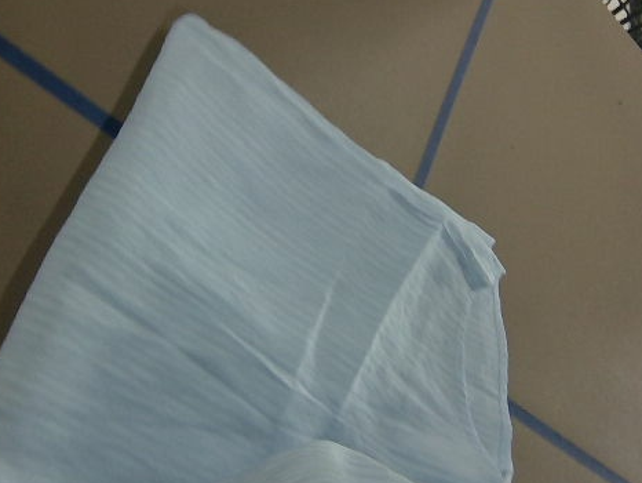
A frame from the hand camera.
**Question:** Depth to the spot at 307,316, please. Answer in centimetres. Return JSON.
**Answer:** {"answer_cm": 39.1}

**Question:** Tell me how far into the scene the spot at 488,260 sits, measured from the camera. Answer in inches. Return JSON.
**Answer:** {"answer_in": 19.3}

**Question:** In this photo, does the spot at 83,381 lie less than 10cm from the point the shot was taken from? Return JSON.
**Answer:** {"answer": false}

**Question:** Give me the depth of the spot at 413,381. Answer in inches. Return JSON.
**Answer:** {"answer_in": 17.0}

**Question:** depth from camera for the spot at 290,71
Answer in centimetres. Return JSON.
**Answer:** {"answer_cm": 40.8}

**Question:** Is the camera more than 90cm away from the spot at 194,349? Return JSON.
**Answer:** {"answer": false}

